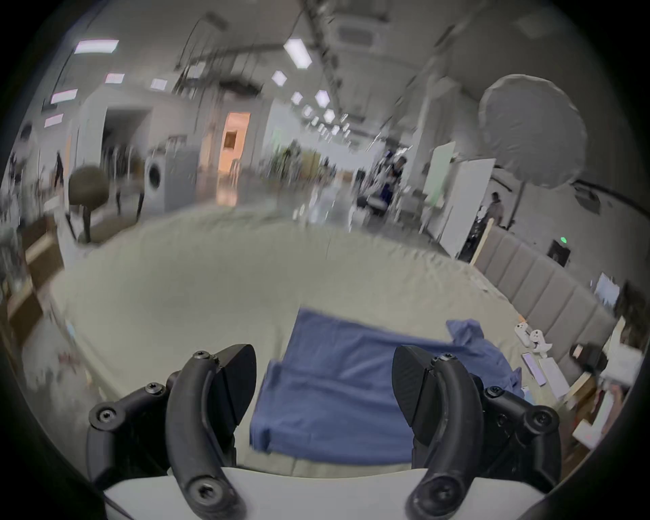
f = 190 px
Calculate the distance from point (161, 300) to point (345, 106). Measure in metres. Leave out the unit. 8.326
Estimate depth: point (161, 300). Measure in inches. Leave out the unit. 14.1
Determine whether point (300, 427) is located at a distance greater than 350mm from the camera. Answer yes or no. no
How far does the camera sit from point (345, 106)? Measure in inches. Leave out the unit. 232.3
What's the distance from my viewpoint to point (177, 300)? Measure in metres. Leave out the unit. 0.378
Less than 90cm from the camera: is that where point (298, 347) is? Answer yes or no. yes
